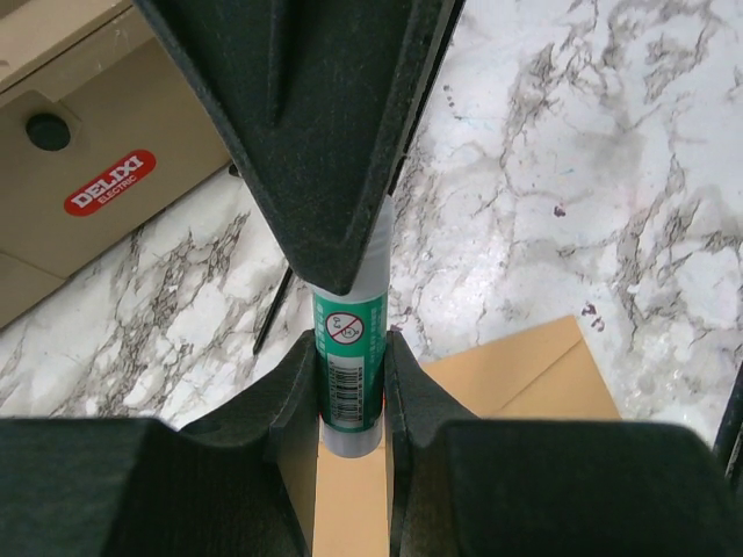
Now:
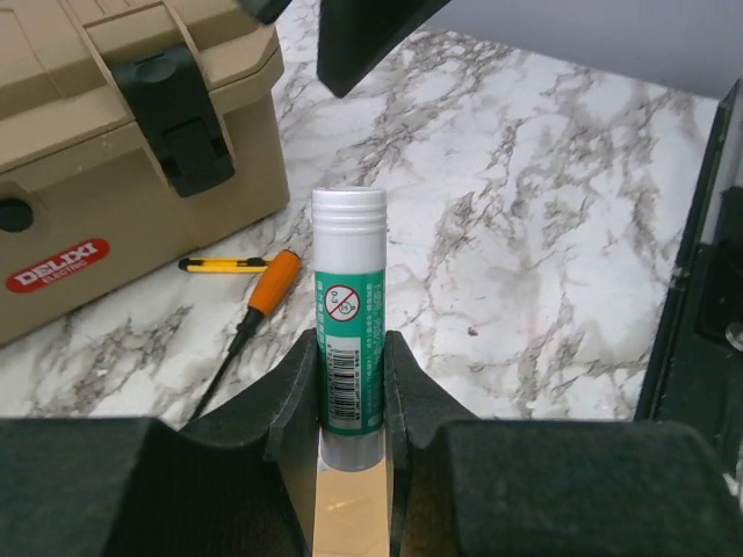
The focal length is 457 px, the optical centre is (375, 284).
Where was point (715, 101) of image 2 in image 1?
out of view
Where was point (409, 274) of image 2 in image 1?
[480, 153]
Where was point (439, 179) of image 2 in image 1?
[509, 33]
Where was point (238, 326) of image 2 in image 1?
hidden
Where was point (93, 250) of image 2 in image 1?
[139, 163]
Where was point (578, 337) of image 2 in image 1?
[692, 206]
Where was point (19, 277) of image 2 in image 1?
[75, 200]
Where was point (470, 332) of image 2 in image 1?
[557, 212]
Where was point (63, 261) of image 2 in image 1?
[112, 179]
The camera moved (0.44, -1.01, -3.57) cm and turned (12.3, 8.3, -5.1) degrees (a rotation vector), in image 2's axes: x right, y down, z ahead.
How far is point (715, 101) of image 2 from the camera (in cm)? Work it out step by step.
Same point in image 1: out of view, so can't triangulate
Depth ≈ 57.0 cm
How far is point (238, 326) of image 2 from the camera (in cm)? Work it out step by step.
Same point in image 1: hidden, so can't triangulate
Depth ≈ 39.5 cm
